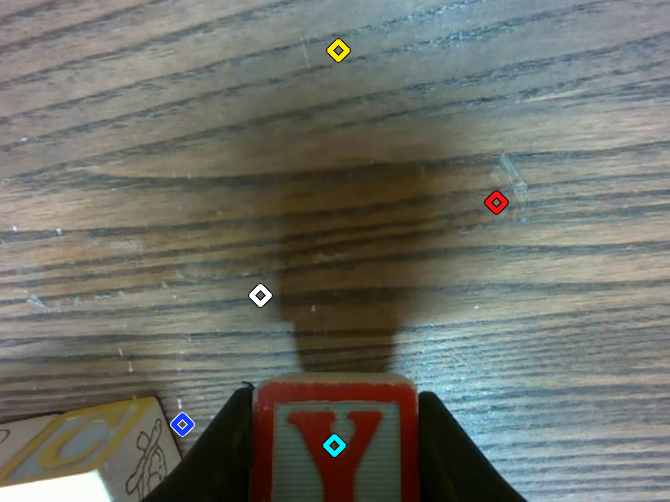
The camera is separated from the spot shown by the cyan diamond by 3 inches.
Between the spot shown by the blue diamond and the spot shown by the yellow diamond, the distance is 4 inches.
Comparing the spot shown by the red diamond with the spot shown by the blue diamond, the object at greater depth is the spot shown by the blue diamond.
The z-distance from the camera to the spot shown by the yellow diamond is 4 inches.
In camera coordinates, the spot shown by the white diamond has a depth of 5 inches.
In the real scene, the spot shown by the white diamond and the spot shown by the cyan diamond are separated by 2 inches, point to point.
